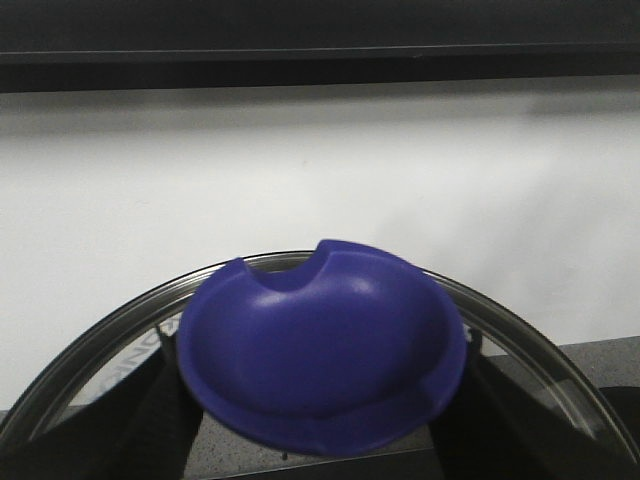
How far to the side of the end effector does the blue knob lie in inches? Right by 0.1 inches.
